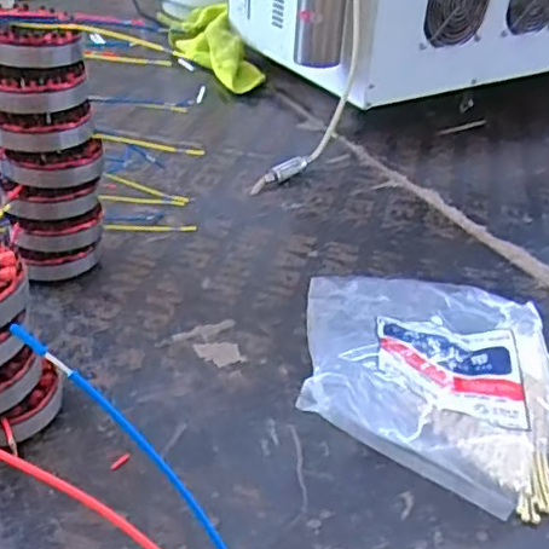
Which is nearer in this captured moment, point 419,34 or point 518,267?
point 518,267

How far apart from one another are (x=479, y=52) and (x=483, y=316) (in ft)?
1.71

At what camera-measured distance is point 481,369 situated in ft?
1.76

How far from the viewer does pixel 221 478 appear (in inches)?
18.09

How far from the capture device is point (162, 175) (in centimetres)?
80.8

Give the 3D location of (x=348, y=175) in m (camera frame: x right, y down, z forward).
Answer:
(0.091, -0.120, 0.835)

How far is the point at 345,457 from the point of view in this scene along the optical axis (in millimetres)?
479

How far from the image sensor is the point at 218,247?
0.69 metres

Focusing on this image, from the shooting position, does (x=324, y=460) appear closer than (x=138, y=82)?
Yes

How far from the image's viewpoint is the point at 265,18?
40.78 inches

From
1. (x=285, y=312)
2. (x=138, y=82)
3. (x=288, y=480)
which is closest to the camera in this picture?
(x=288, y=480)

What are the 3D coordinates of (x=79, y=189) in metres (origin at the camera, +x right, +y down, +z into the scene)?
(-0.166, -0.073, 0.578)

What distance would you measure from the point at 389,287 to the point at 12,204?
0.34m

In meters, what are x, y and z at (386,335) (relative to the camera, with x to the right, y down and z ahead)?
(0.088, 0.048, 0.537)

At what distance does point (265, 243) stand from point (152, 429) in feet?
0.90

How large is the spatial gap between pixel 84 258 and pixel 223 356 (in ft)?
0.57

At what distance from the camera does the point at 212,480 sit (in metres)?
0.46

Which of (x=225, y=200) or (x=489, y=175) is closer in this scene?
(x=225, y=200)

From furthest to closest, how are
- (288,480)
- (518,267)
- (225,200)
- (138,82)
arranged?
(138,82)
(225,200)
(518,267)
(288,480)

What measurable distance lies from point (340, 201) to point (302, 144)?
157 millimetres

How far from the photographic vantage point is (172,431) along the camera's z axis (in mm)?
488

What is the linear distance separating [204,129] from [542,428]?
60.5 centimetres

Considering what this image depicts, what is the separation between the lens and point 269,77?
106.1 centimetres
